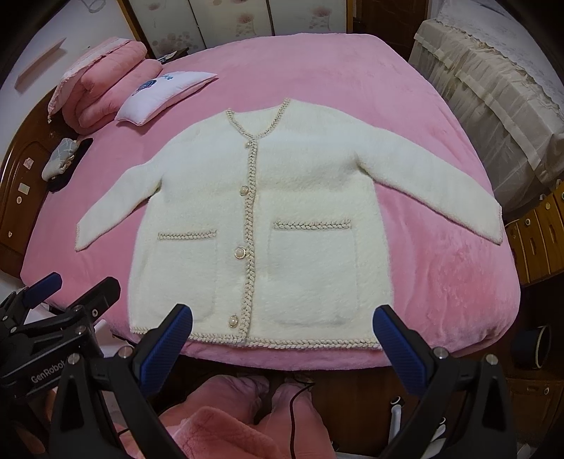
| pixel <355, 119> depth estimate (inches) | 19.2 |
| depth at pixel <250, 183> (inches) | 17.5 |
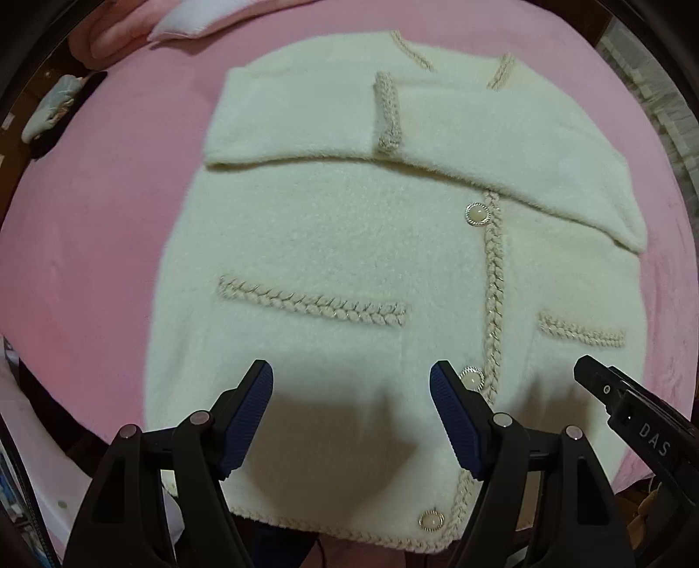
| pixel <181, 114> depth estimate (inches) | 9.2 |
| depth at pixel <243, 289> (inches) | 7.4 |
